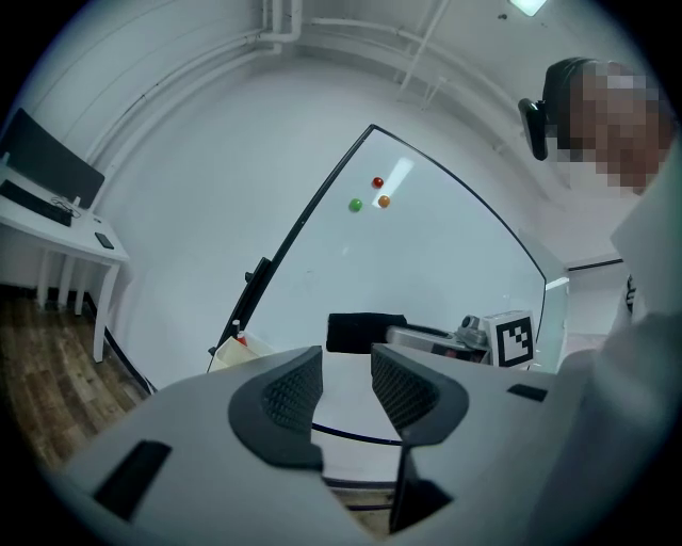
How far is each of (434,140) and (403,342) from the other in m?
0.741

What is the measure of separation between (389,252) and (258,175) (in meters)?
0.403

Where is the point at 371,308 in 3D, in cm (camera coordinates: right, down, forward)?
(6.5, 9.0, 36.0)

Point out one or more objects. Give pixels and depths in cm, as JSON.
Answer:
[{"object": "cream whiteboard box", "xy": [229, 357], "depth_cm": 23.3}, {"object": "eraser", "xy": [364, 331], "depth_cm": 20.0}]

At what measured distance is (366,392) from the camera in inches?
13.03

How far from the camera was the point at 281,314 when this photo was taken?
1.092ft

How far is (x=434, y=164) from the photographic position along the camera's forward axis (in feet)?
1.514

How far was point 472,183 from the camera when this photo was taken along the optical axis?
48.1 centimetres

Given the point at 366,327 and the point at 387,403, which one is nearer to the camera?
the point at 387,403

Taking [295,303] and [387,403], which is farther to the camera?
[295,303]

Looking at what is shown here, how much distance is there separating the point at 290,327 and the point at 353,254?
0.219 m

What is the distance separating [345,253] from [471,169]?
2.169 feet

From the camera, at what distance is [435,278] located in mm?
395

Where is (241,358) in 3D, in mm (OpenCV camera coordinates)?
(-191, 168, 250)

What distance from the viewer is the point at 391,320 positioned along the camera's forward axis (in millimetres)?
206

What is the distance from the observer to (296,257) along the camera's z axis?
13.95 inches

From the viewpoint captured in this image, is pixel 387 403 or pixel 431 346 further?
pixel 431 346

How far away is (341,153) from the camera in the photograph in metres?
0.412
